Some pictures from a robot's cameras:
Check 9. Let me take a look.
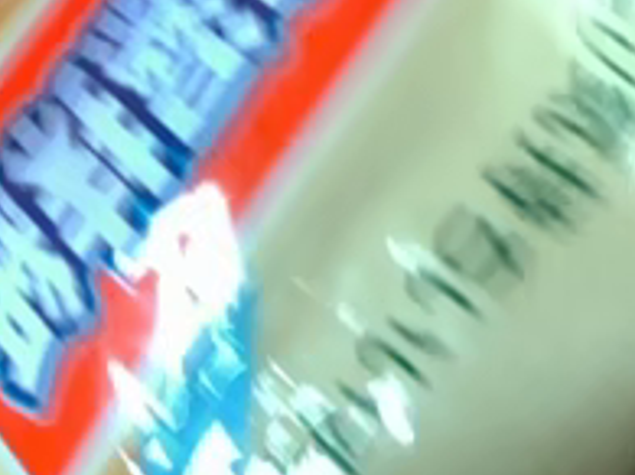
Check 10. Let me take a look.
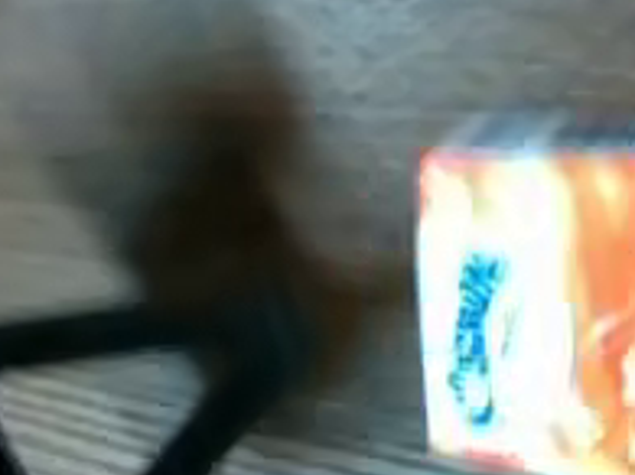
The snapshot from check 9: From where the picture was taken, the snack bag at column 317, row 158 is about 90 millimeters away.
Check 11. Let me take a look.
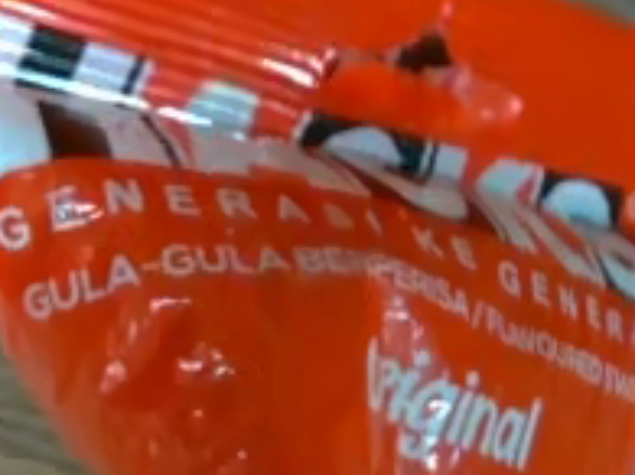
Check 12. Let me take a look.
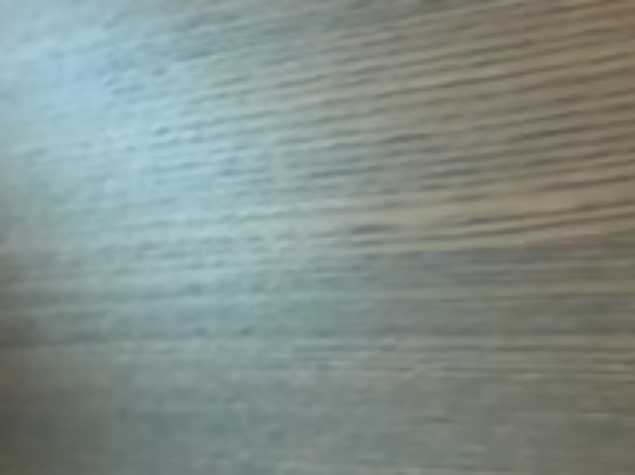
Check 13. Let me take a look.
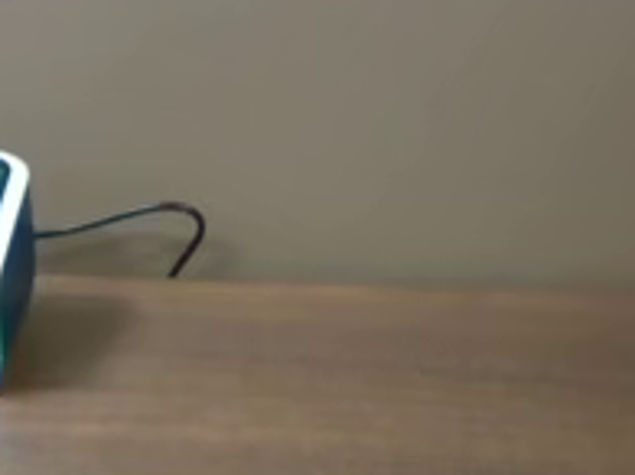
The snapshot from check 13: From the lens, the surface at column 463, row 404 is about 497 millimeters away.
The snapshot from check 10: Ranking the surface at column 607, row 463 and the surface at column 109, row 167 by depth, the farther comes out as the surface at column 109, row 167.
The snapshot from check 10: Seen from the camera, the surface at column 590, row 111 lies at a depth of 171 millimeters.
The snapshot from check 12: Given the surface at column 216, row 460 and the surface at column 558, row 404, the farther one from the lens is the surface at column 216, row 460.
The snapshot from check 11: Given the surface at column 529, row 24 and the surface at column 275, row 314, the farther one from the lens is the surface at column 529, row 24.
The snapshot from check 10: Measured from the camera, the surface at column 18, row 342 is 166 millimeters away.
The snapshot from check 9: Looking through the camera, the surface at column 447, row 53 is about 85 millimeters away.
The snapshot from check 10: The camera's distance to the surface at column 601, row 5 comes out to 166 millimeters.
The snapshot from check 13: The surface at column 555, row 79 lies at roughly 591 millimeters from the camera.
